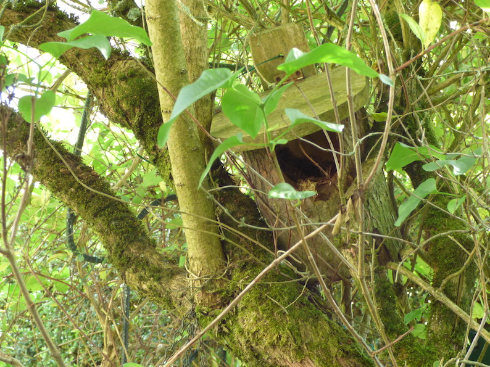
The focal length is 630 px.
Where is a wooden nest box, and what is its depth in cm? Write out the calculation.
Position in the image: (301, 140)
Edges: (290, 23), (331, 279)
Size in pixels = √((331 − 290)² + (279 − 23)²) = 259 px
Real size ≈ 30.6 cm
Depth = focal length × real size ÷ size in pixels = 630 × 30.6 ÷ 259 = 74.4 cm
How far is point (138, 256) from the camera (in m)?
0.764
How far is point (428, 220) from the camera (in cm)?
78.2
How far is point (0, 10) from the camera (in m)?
0.769
